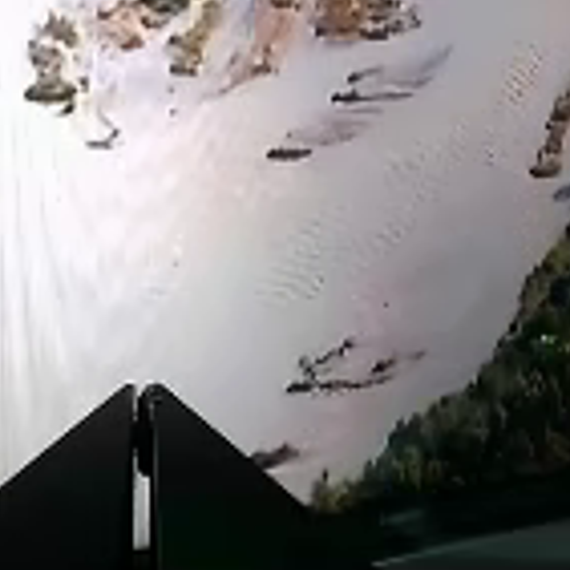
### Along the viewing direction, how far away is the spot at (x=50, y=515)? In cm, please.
11.1

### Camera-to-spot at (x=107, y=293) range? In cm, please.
27.5

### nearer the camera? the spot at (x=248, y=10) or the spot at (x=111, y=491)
spot at (x=111, y=491)

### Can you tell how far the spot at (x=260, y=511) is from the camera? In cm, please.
11.5

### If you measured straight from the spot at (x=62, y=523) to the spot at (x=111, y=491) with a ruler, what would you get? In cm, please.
1.2

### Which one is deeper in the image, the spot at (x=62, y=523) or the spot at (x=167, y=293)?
spot at (x=167, y=293)

